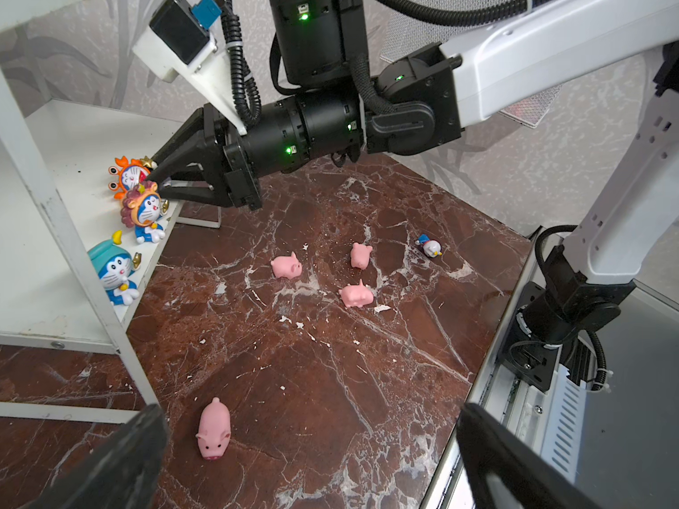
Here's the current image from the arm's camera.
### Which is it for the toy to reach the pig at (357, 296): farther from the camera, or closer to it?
farther

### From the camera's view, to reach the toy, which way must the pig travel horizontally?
left

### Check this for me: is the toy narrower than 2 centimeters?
Nope

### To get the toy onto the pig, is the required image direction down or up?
up

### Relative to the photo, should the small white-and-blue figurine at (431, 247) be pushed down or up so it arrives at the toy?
down

